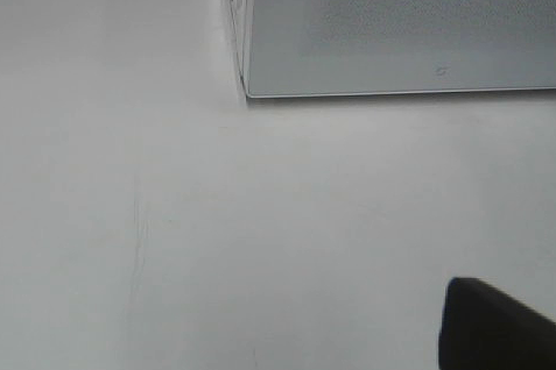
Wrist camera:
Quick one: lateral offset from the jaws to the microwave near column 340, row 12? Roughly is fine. right 111 mm
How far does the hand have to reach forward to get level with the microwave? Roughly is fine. about 404 mm
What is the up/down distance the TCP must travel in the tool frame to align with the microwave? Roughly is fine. up 36 mm
